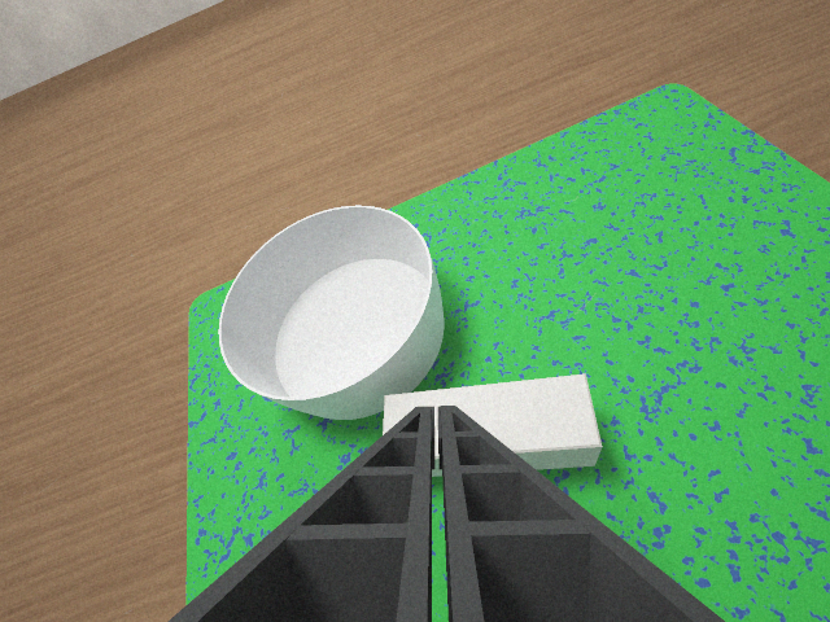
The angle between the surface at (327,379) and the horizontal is 0°.
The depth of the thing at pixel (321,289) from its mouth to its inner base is 4.0 centimetres.
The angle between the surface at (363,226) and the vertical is 4°.
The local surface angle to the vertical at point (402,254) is 9°.
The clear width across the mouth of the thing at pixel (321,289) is 10.7 centimetres.
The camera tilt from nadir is 36°.
